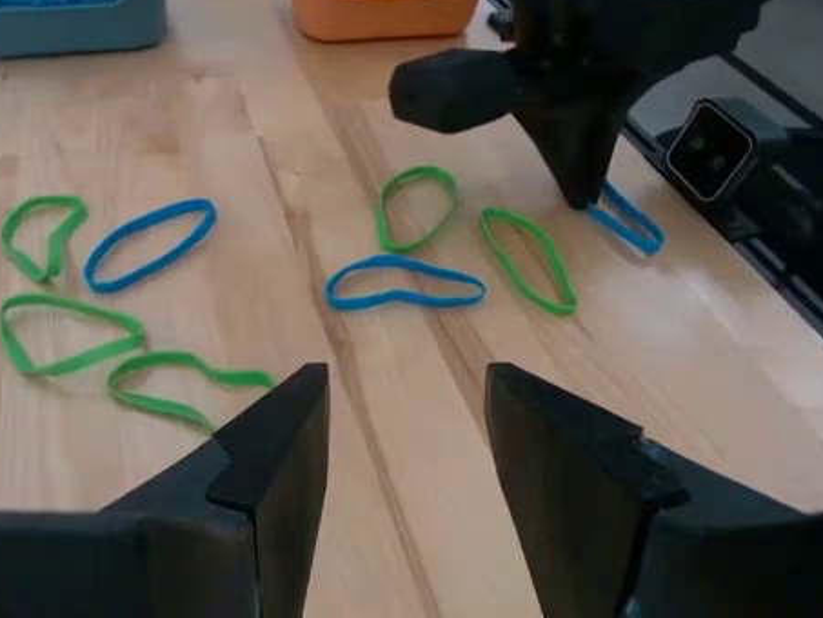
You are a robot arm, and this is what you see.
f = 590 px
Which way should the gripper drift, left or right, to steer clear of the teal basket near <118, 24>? right
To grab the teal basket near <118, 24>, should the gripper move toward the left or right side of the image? left
